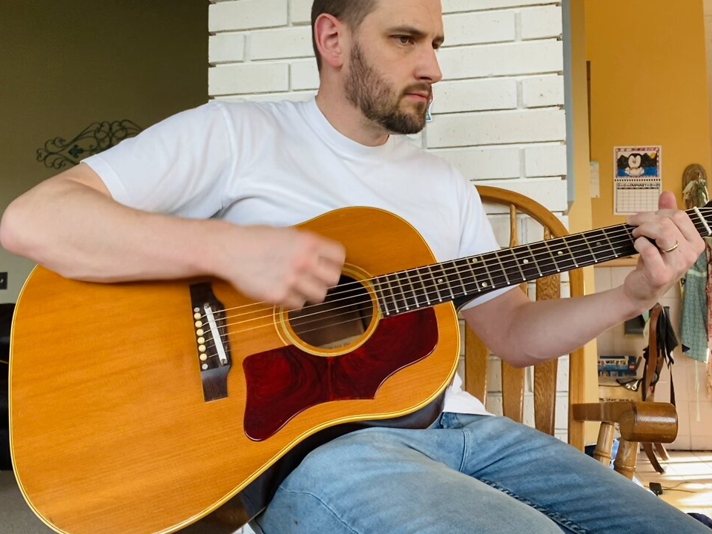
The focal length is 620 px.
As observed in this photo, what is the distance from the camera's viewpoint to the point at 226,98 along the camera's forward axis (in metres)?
1.87

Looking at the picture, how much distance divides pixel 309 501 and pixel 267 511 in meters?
0.13

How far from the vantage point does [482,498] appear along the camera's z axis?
29.9 inches

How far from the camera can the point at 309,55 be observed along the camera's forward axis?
1.82 metres

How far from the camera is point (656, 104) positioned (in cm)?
428

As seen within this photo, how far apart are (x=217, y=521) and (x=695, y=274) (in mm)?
3827

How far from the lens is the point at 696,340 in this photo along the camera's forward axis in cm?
381

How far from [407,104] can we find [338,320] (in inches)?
17.7

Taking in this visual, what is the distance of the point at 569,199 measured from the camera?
1.64m

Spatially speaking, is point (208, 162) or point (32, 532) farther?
point (32, 532)

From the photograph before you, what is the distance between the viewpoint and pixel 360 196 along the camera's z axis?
1.17 metres

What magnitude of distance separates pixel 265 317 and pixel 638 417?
62 cm

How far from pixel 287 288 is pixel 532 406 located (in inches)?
39.6

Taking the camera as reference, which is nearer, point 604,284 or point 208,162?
point 208,162

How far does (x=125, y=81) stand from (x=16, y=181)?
112 centimetres

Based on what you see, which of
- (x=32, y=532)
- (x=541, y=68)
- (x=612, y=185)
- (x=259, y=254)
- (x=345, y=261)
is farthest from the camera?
(x=612, y=185)

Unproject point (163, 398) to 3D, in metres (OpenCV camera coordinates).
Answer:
(-0.26, 0.18, 0.86)

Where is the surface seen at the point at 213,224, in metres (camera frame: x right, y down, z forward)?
(-0.20, -0.06, 0.90)

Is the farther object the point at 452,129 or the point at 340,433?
the point at 452,129

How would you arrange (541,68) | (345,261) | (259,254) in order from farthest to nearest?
(541,68), (345,261), (259,254)

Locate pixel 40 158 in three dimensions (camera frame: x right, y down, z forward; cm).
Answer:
(-238, -82, 488)

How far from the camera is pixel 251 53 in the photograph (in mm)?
1855

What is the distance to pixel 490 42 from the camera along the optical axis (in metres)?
1.69
